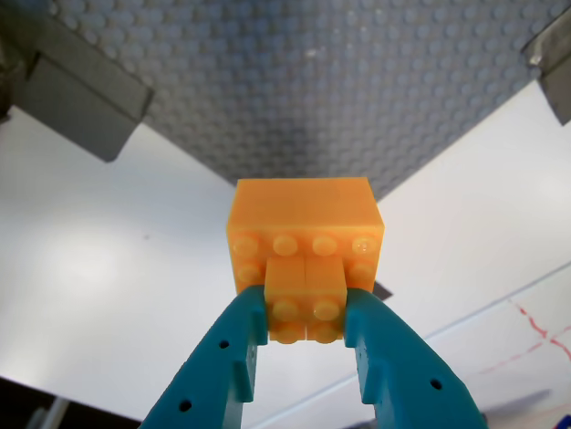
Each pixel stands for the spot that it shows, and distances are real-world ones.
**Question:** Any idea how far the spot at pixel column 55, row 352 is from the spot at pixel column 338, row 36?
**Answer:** 12.0 in.

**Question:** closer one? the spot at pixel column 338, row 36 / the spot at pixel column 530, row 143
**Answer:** The spot at pixel column 338, row 36.

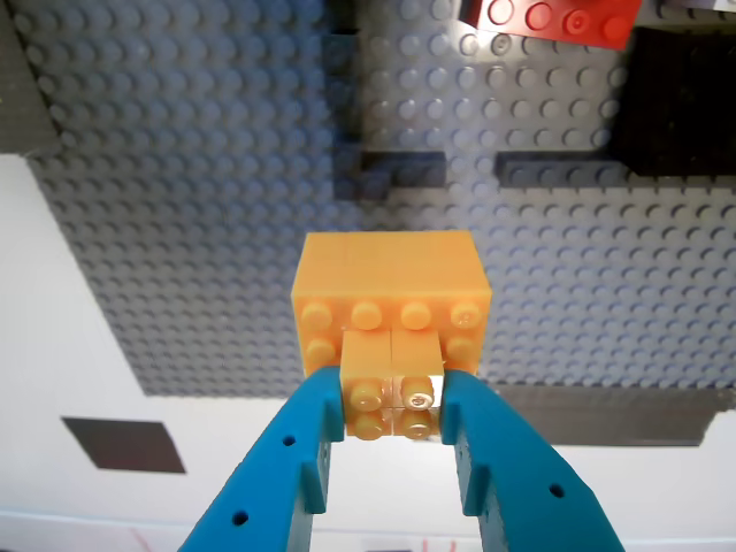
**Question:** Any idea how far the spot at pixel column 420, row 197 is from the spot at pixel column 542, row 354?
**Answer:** 3.4 in.

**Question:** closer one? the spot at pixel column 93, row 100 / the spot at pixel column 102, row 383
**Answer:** The spot at pixel column 93, row 100.

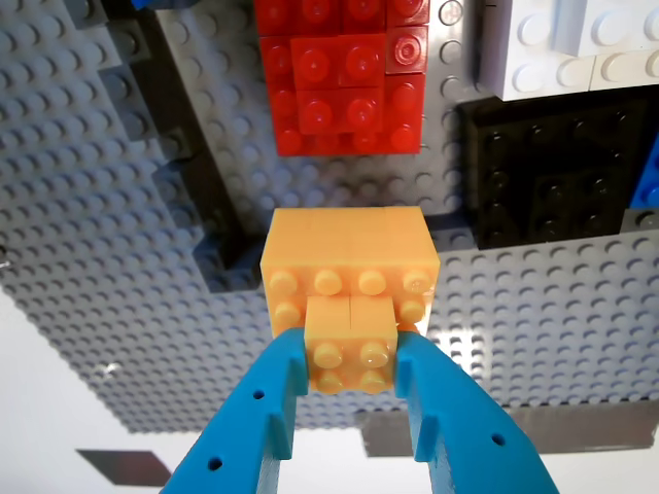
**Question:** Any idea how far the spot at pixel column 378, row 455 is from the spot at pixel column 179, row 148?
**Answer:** 7.0 in.

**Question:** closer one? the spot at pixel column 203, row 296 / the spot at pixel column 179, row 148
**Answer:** The spot at pixel column 179, row 148.

